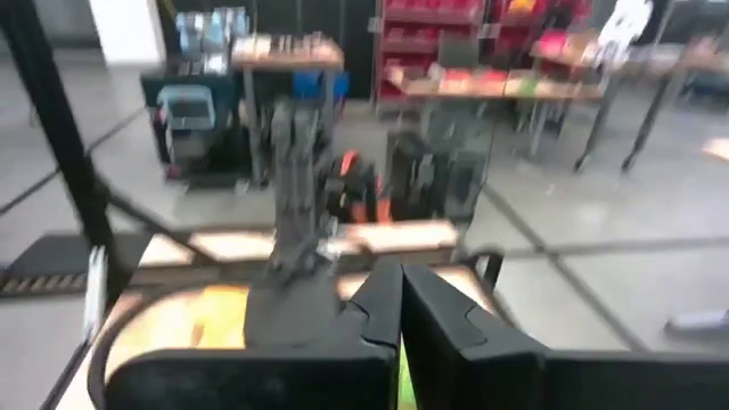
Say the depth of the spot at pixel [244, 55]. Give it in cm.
240.0 cm.
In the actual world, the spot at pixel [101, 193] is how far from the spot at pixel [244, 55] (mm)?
Best guess: 2068 mm.
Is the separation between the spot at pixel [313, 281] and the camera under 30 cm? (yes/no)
yes
